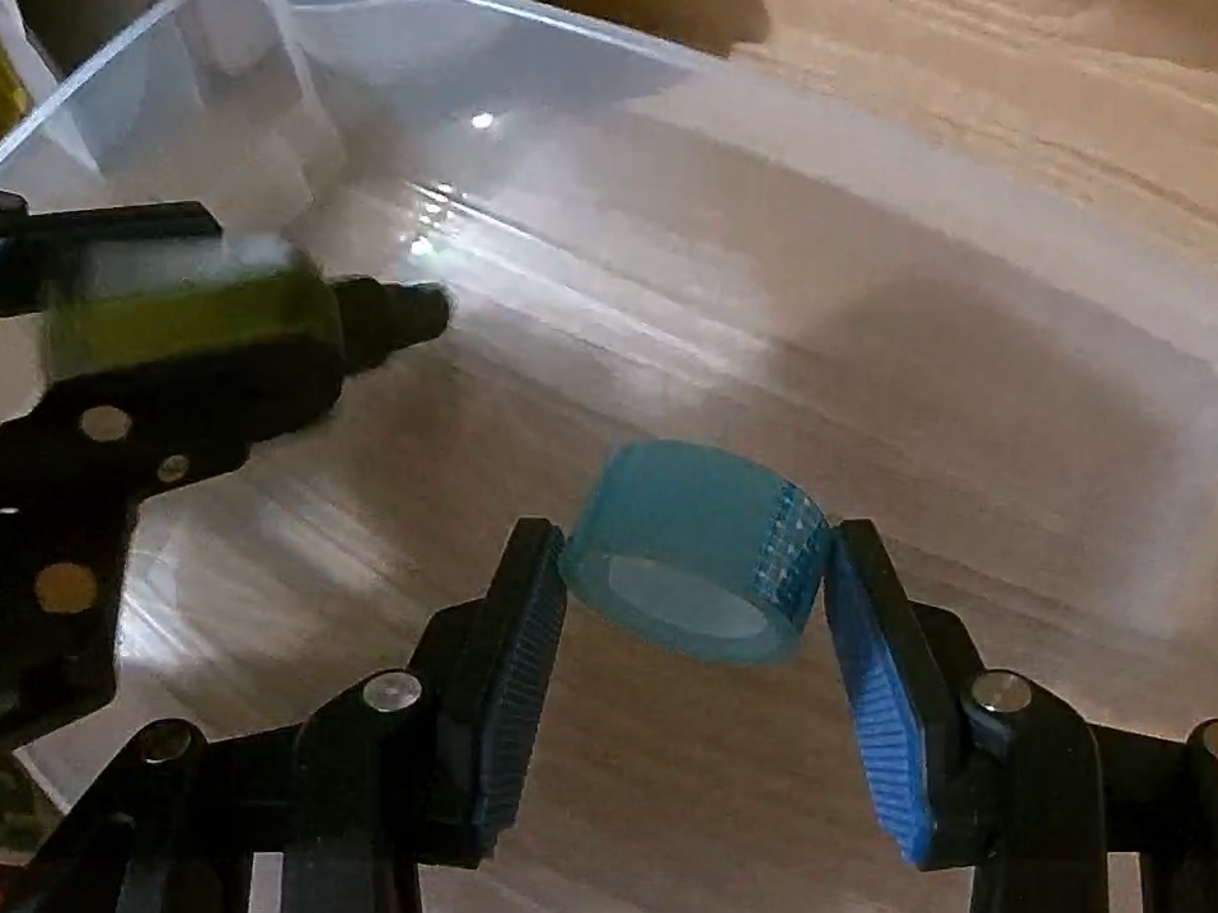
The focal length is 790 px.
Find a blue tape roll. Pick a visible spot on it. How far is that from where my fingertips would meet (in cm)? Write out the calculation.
Where the fingertips would meet: pixel (693, 570), depth ≈ 12.9 cm
Blue tape roll: pixel (692, 548), depth ≈ 10.3 cm
Forward = object depth - fingertip depth = 10.3 - 12.9 = -2.6 cm
Right of the fingertips ≈ 0.0 cm
Down from the fingertips ≈ -1.0 cm
Total distance = √(forward² + right² + down²) = √((-2.6)² + 0.0² + (-1.0)²) = 2.8 cm
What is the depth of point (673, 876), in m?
0.13
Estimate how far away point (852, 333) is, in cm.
17.5
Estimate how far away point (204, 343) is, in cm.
10.0
